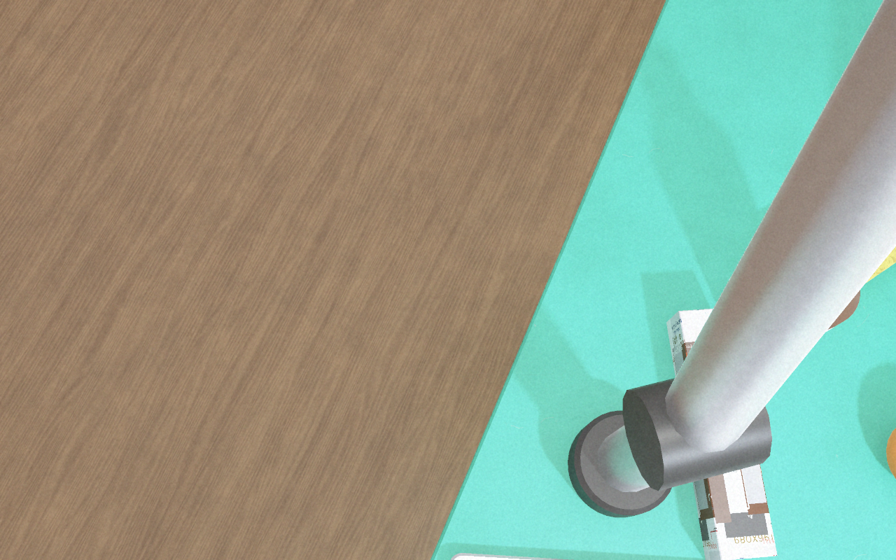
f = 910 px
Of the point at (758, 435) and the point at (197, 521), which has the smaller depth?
The point at (758, 435).

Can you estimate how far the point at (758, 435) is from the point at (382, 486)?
Approximately 1.11 m.

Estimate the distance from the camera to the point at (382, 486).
Approximately 1.55 m.

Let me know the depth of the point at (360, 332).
Approximately 1.64 m.

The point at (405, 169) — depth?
Approximately 1.74 m.

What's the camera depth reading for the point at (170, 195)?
Approximately 1.70 m.

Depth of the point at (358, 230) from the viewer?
Approximately 1.70 m.

